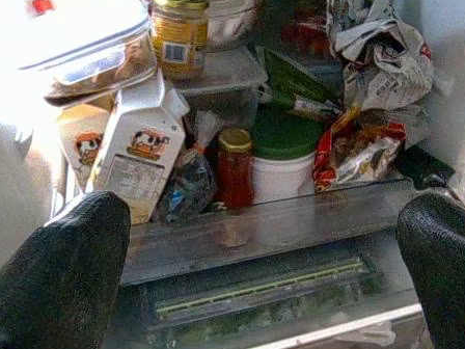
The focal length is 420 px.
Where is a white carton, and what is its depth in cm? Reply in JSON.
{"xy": [144, 135], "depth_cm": 41.2}
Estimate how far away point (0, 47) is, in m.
0.374
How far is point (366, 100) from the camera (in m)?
0.496
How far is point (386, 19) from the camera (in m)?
0.459
